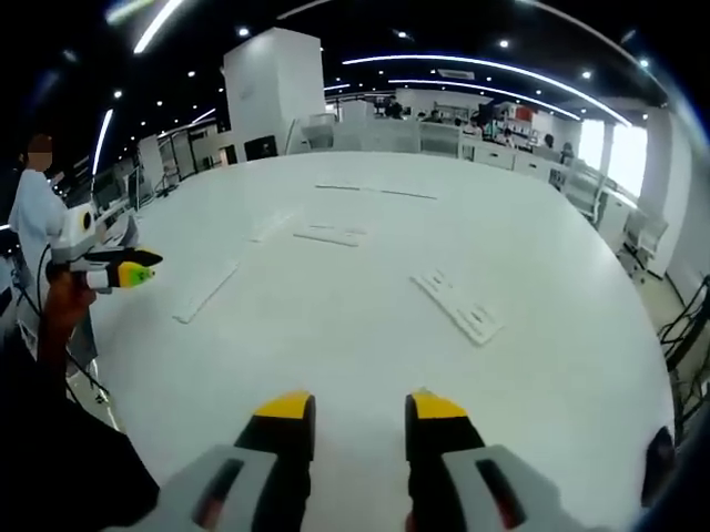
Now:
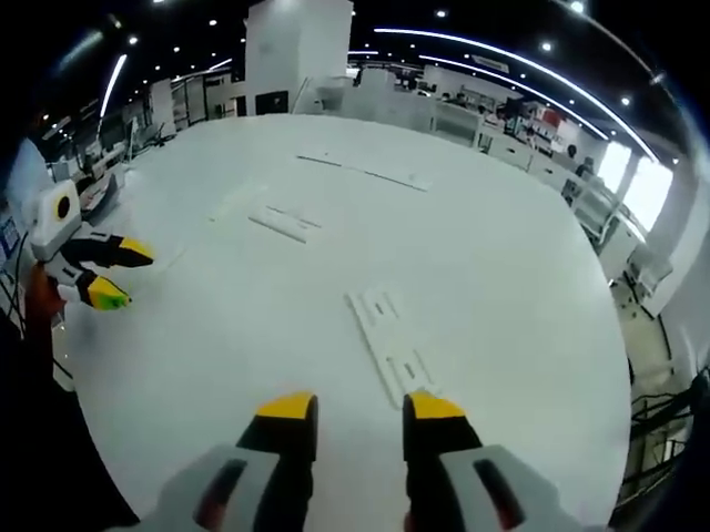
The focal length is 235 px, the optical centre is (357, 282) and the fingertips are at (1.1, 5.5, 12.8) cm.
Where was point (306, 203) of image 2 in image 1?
[343, 219]
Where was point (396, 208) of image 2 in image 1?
[419, 214]
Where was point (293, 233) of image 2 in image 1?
[342, 241]
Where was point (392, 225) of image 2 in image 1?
[421, 226]
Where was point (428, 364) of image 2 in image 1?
[489, 329]
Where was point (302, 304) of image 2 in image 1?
[374, 289]
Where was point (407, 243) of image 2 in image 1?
[439, 237]
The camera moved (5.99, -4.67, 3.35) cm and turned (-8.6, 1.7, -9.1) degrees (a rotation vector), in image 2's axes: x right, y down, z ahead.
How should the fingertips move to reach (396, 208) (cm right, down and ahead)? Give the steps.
Match in image 1: (419, 214)
Lens distortion: too large to triangulate
Depth by eye ~ 32.4 cm
Right of the camera ~ 5.7 cm
Down from the camera ~ -10.6 cm
From the fingertips = (right, down, depth) - fingertips = (5.7, -10.6, 32.4) - (1.1, 5.5, 12.8) = (4.6, -16.1, 19.6) cm
If I closed now, would that point be between the fingertips? no
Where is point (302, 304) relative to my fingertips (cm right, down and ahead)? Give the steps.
Match in image 1: (374, 289)
Lens distortion: small
Corrected for the turn = (374, 289) rotated by (8.6, -1.7, 9.1) degrees = (369, 256)
Disparity in x = 369 - 302 = 67 px
Pixels from centre = 369 - 357 = 12 px
Depth = (focal length * move right - pixels from centre * move ahead) / disparity = (235 * 5.99 - 12 * 3.35) / 67 = (1407.65 - 40.2) / 67 = 1367.45 / 67 = 20.4 cm
Right of the camera = (x - centre x) * depth / focal length = (302 - 357) * 20.4 / 235 = -4.8 cm
Down from the camera = (y - centre y) * depth / focal length = (304 - 282) * 20.4 / 235 = 1.9 cm
From the fingertips = (right, down, depth) - fingertips = (-4.8, 1.9, 20.4) - (1.1, 5.5, 12.8) = (-5.9, -3.6, 7.6) cm
If I closed now, would that point be between the fingertips? no
